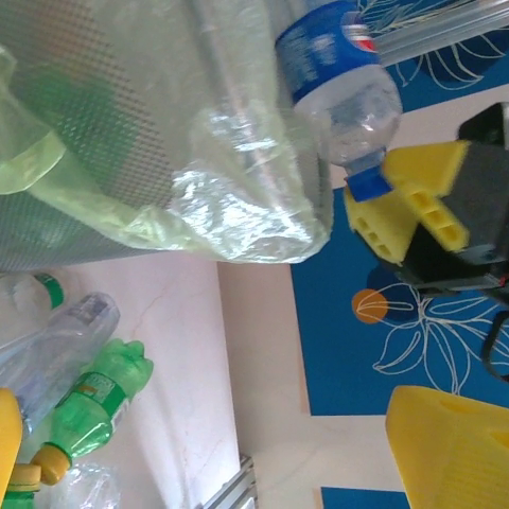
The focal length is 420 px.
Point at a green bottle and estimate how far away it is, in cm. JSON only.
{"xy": [87, 416], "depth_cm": 37.0}
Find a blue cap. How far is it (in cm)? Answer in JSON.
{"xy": [368, 185], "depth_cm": 25.5}
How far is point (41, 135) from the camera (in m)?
0.184
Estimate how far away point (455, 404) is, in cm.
7.9
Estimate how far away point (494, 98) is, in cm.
69.1
